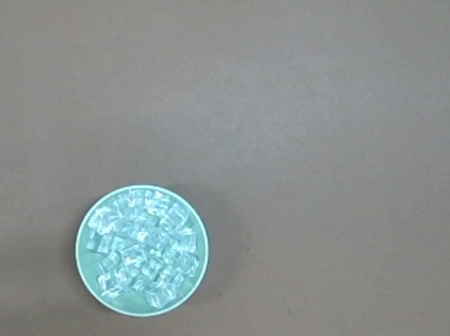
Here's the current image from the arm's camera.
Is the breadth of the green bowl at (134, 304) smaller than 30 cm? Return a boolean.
true
